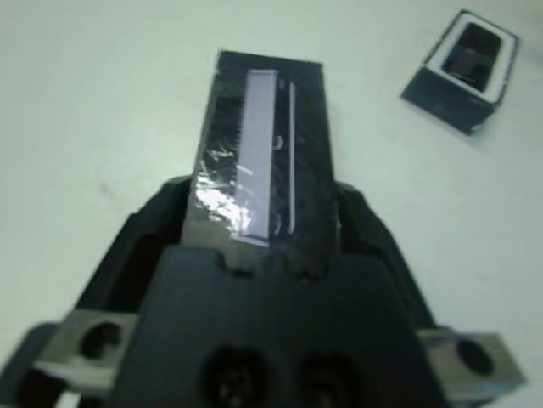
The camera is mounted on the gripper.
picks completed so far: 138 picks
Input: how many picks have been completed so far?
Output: 138 picks have been completed so far.
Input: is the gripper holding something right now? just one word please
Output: yes
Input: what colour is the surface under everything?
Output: it's a pale off-white.
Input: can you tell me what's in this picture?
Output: a dark gripper has a shiny dark block with a pale stripe between its fingers, and another small block-like object sits on a pale surface nearby.
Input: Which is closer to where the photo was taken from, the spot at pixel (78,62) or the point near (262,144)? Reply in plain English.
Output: The closer one is the point near (262,144).
